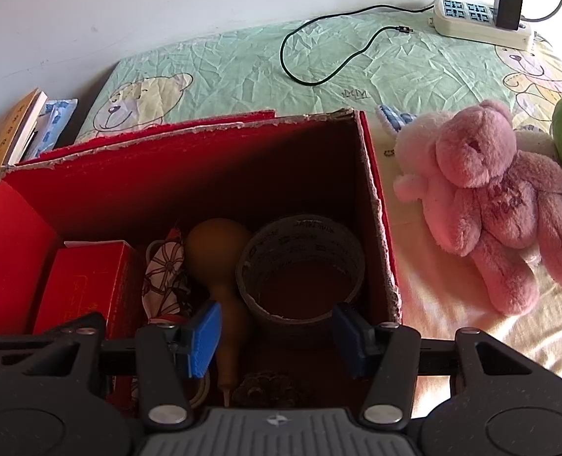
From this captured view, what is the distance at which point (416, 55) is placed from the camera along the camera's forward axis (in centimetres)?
45.1

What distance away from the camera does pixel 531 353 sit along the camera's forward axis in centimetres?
22.2

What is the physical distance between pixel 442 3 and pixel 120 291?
0.609m

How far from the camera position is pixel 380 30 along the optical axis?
479mm

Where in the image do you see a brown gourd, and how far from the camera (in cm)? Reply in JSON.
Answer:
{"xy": [219, 263], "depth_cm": 25.6}

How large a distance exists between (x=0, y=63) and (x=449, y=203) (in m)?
0.827

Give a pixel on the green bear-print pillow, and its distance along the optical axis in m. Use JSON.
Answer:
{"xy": [229, 67], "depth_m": 0.494}

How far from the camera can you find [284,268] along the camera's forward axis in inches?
11.55

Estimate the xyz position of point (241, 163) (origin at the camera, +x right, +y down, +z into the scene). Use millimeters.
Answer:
(-27, -43, 242)

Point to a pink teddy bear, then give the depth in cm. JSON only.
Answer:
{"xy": [495, 199], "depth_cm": 22.3}

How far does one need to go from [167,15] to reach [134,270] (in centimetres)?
47.9

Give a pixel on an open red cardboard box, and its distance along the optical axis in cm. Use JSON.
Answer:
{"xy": [7, 234], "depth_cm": 24.9}

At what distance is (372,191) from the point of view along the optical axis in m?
0.170

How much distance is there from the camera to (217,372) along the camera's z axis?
0.762 feet

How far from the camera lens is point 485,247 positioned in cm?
23.6

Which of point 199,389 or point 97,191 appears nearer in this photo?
point 199,389

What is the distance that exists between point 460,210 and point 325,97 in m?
0.244

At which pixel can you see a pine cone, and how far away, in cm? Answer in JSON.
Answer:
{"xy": [268, 386], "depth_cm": 21.7}

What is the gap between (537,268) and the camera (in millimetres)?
260

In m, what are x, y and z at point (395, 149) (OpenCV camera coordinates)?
(0.102, -0.069, 0.309)

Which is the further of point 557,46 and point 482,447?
point 557,46

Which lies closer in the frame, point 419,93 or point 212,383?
point 212,383

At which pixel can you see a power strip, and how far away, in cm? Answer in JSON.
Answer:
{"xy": [480, 22], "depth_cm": 43.6}
